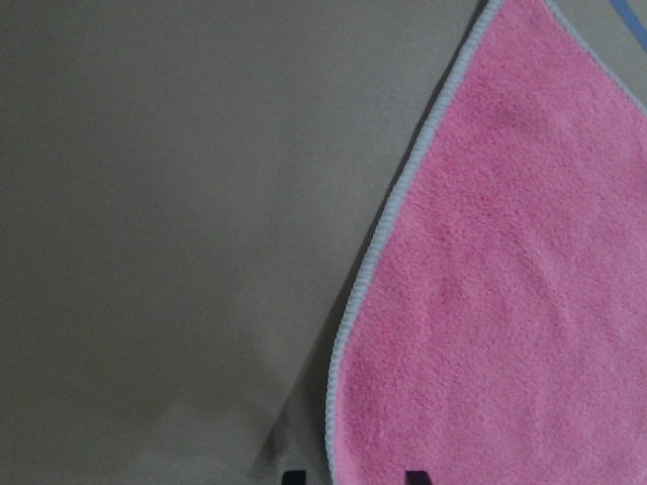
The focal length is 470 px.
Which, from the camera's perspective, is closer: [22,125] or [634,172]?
[22,125]

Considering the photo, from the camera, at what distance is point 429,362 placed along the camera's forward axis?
195mm

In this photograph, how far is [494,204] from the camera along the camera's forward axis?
0.210 meters

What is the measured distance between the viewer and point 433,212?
0.649 ft

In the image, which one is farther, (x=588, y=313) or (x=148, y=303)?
(x=588, y=313)

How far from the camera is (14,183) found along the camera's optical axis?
141mm

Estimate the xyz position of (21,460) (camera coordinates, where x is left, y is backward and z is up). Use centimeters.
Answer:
(9.2, -14.2, -6.6)

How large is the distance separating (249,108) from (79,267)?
7.9 cm

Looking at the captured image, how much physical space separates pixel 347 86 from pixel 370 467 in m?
0.151

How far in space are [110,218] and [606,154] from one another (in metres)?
0.234

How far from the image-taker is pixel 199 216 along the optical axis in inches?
6.41

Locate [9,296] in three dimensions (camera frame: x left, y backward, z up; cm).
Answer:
(9.4, -14.1, -1.6)

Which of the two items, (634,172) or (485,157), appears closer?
(485,157)

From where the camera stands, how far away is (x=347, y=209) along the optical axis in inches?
7.29

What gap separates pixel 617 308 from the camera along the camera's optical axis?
24.1cm

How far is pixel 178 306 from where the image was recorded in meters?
0.160

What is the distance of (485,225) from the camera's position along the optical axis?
208 millimetres

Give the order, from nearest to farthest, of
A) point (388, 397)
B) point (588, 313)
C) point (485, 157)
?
point (388, 397), point (485, 157), point (588, 313)

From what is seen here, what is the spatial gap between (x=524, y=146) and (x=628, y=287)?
99 mm

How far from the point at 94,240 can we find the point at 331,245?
0.271ft

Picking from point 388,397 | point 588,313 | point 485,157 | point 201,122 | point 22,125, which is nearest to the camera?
point 22,125

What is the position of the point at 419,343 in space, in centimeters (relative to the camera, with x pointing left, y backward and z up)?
(-3.9, -19.3, -4.1)

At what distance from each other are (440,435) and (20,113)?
0.636ft
